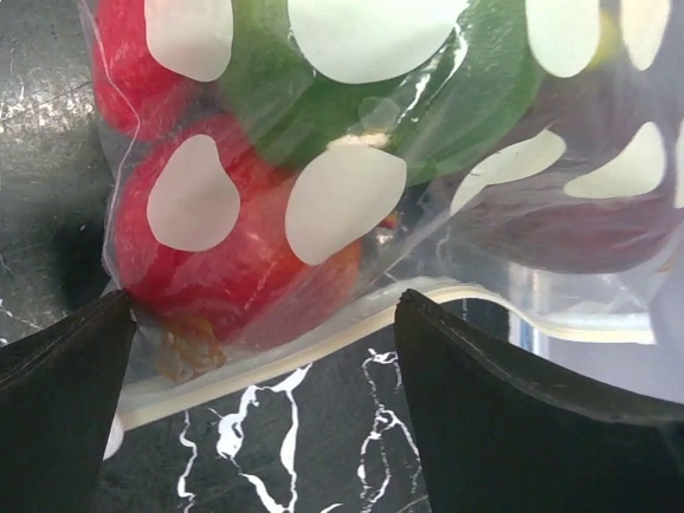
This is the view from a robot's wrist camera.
how far left-right is the zip-top bag at pixel (382, 123) relative to the hand
A) right by 2.4 centimeters
B) left by 2.4 centimeters
A
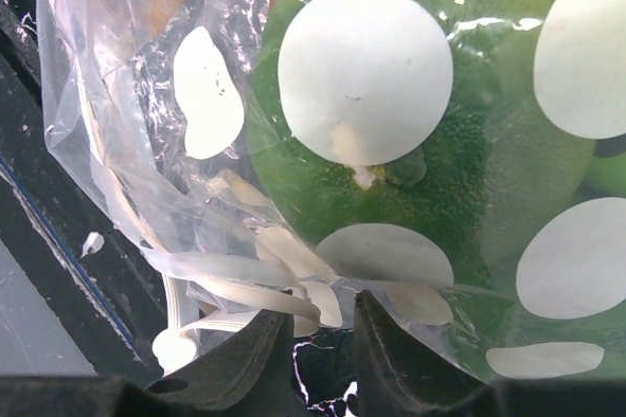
how far left-right is the zip-top bag at pixel (367, 76) relative to the hand
Right by 0.8 centimeters
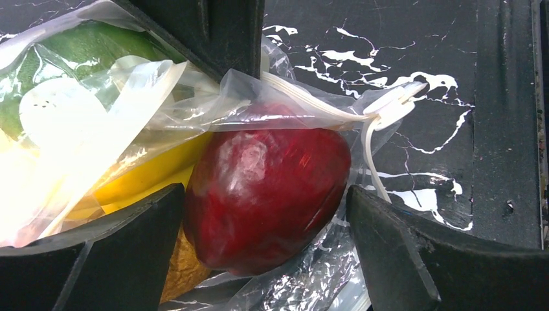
how far left-right is the zip-top bag at pixel (116, 91) relative to the hand
A) left by 5.5 centimeters
B) right by 5.5 centimeters
A
